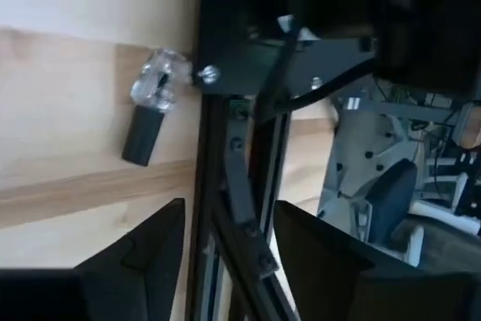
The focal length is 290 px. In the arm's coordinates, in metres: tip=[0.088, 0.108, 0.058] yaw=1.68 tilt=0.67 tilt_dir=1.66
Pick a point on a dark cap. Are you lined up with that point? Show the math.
Dark cap: pixel (147, 106)
Spot straight below the gripper: (147, 161)
Offset right in the image: about 0.004 m
Offset up in the image: about 0.029 m
Image right, in the arm's axes = (cos(yaw), sin(yaw)) = (cos(1.68), sin(1.68)) = (-0.109, 0.994)
Image up, in the arm's axes = (-sin(yaw), cos(yaw)) = (-0.994, -0.109)
Move = offset right * image right + offset up * image up = 0.004 * (-0.109, 0.994) + 0.029 * (-0.994, -0.109) = (-0.029, 0.001) m
Goal = tip + move = (0.088, 0.108) + (-0.029, 0.001) = (0.059, 0.109) m
Distance to move = sqrt((-0.029)^2 + 0.001^2) = 0.029 m
Lined up (within 0.02 m)? 0.029 >= 0.02, so no
